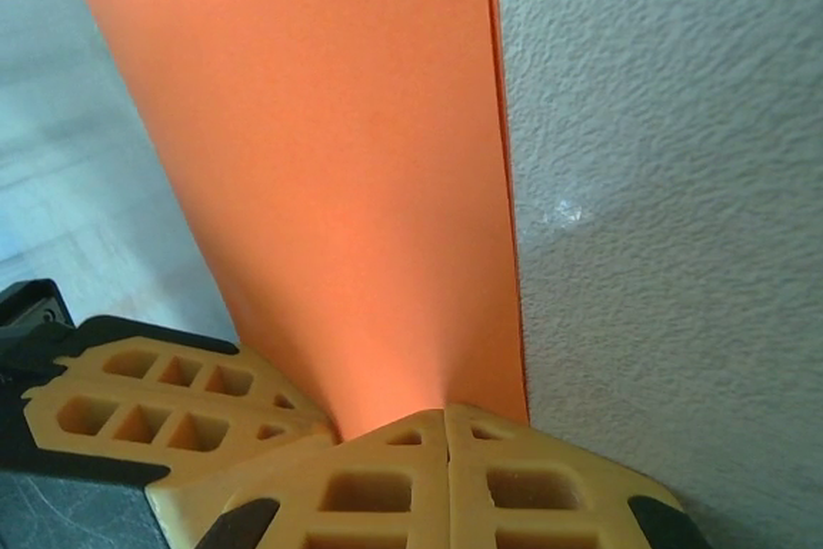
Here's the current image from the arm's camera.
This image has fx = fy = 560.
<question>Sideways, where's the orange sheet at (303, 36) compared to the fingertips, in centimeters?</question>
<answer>Left by 2.0 cm.</answer>
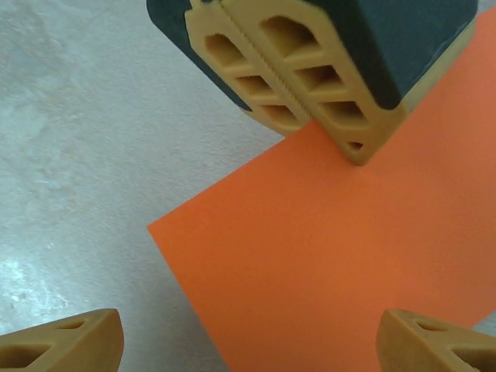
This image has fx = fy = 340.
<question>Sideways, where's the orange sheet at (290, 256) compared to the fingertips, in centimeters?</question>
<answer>Right by 1.1 cm.</answer>
